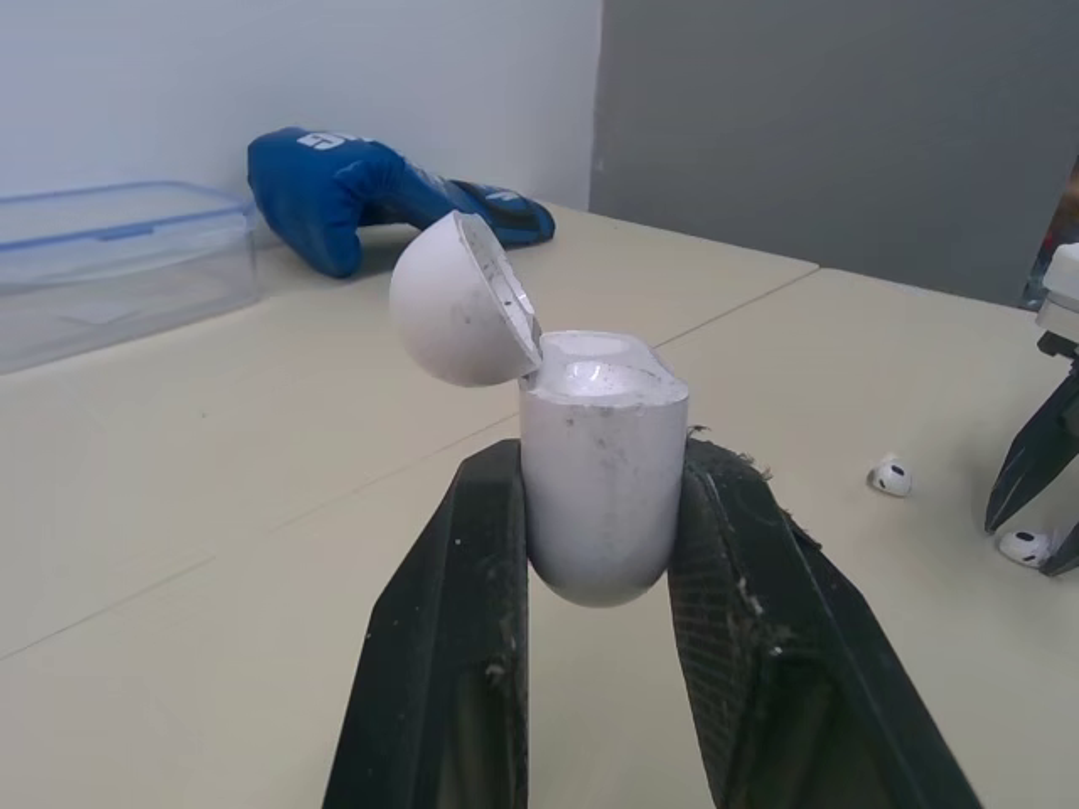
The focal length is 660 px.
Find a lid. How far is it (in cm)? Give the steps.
Position in the image: (462, 312)
Edges: (421, 235), (498, 383)
Size in the image = √((498 − 421)² + (383 − 235)²) = 167 px
True size ≈ 1.9 cm
Distance from the camera = focal length × true size / size in the image = 660 × 1.9 / 167 = 7.5 cm
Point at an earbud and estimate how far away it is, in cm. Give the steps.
Position in the image: (889, 476)
Edges: (876, 465), (906, 494)
Size in the image = √((906 − 876)² + (494 − 465)²) = 42 px
True size ≈ 1.8 cm
Distance from the camera = focal length × true size / size in the image = 660 × 1.8 / 42 = 28.3 cm
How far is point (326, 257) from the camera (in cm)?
53.6
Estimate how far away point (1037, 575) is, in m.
0.26
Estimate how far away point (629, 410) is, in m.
0.07
